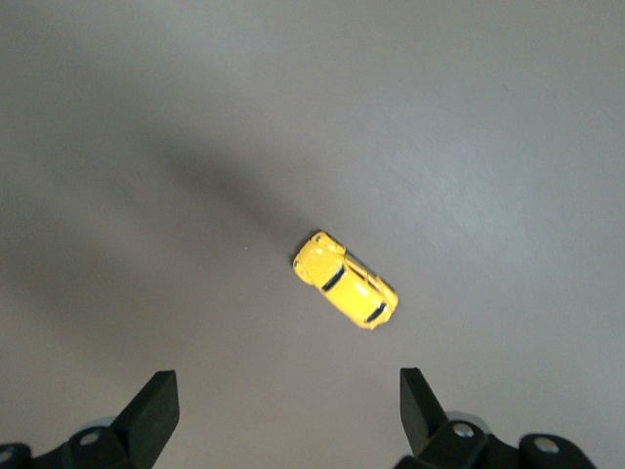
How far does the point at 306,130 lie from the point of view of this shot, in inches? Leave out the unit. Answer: 13.3
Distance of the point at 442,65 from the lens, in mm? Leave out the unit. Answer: 318
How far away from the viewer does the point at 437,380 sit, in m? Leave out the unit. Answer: 0.377
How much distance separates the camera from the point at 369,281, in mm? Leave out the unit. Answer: 331
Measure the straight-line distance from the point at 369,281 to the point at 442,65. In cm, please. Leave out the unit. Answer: 19.4
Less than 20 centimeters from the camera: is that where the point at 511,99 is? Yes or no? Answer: No
